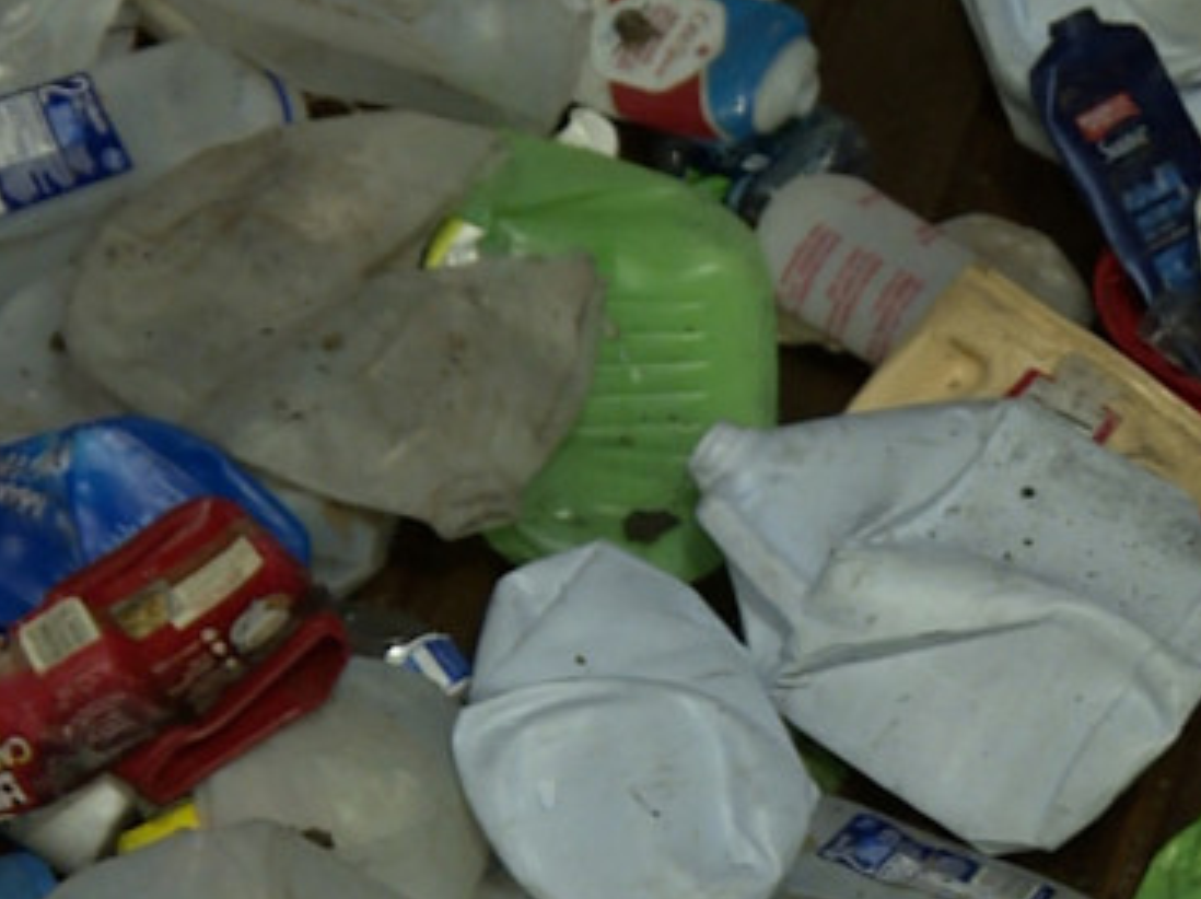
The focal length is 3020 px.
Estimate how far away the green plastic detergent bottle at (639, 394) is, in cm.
220.7
